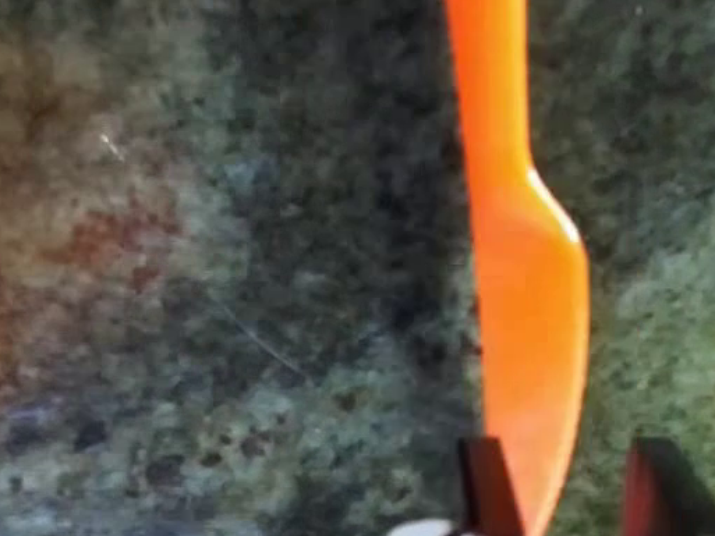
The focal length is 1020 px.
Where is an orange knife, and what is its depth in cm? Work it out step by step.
Position in the image: (530, 316)
Edges: (469, 223), (568, 213)
Apparent size = sqrt((568 - 469)**2 + (223 - 213)**2) = 100 px
Actual size ~ 1.8 cm
Distance = focal length * actual size / apparent size = 1020 * 1.8 / 100 = 18.4 cm
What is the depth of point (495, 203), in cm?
18.7
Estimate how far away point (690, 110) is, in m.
0.189
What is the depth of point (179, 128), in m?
0.185
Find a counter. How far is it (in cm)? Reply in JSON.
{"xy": [230, 316], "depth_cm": 19.9}
